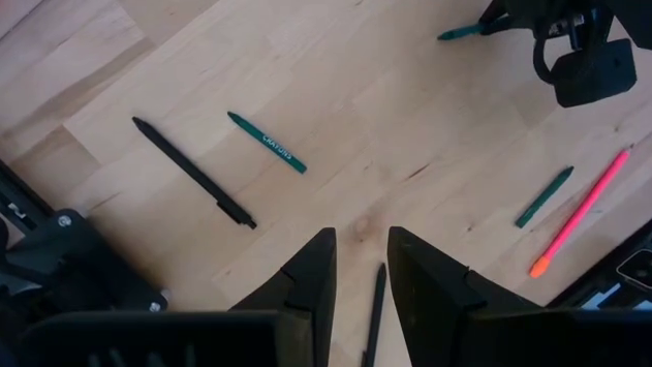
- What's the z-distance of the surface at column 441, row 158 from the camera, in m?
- I'd estimate 0.347 metres.
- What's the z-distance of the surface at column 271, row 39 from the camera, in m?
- I'd estimate 0.309 metres.
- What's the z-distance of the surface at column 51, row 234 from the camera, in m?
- I'd estimate 0.281 metres.
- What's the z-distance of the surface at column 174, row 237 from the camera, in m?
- I'd estimate 0.322 metres.
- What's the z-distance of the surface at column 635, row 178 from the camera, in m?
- I'd estimate 0.383 metres.
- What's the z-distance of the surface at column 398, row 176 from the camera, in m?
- I'd estimate 0.344 metres.
